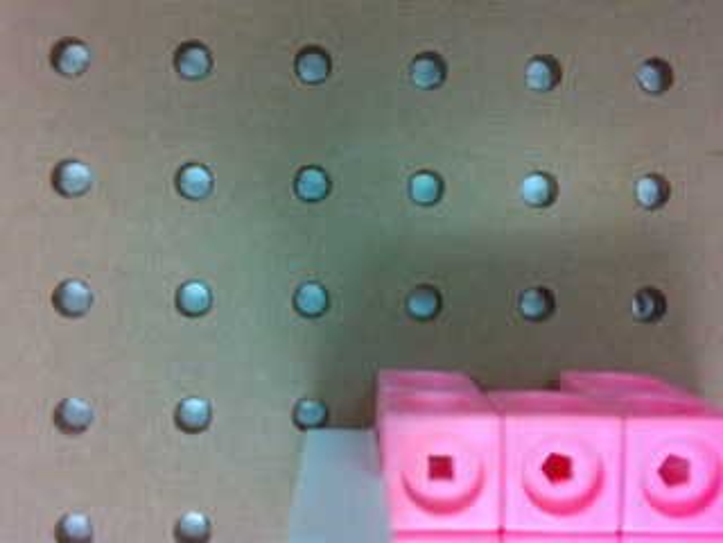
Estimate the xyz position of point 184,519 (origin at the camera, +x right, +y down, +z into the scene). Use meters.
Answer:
(-0.037, 0.052, 0.145)

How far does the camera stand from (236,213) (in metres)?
0.14

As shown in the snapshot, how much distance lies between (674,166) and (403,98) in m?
0.06

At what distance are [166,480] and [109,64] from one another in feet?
0.28

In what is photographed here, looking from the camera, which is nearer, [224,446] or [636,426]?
[636,426]

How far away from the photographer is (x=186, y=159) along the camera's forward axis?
142mm

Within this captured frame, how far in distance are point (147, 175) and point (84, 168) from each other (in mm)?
13

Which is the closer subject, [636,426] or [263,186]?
[636,426]

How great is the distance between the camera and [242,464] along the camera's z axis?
0.474 ft

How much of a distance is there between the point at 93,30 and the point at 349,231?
0.07 metres

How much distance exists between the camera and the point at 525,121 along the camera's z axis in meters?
0.15

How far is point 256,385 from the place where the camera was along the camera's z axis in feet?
0.47

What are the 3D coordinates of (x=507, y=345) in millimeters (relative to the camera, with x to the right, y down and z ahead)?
(30, 16, 147)

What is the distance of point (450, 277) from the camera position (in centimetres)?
14.6

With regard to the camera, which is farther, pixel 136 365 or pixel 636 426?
pixel 136 365

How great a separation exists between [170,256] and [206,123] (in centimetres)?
2.8

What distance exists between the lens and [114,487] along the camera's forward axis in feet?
0.47

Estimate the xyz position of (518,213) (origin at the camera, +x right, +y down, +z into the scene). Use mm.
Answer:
(33, -12, 146)

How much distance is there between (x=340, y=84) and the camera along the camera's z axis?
143 millimetres

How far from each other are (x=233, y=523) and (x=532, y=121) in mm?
104

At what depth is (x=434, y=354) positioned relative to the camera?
0.15 m
